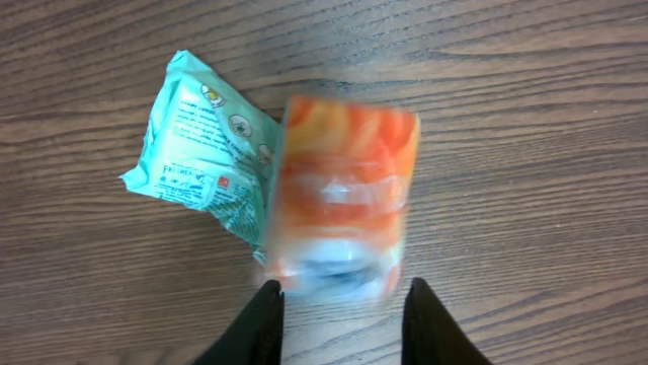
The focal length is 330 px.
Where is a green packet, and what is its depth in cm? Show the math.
Pixel: (204, 168)
Edge pixels: (191, 208), (248, 102)
Size in the image = √((248 - 191)² + (208 - 102)²) = 120 px
Physical size ≈ 6.4 cm
Depth = focal length · physical size / size in the image = 330 · 6.4 / 120 = 17.6 cm
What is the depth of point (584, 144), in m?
0.199
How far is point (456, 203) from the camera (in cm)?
20.5
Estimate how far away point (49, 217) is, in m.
0.200
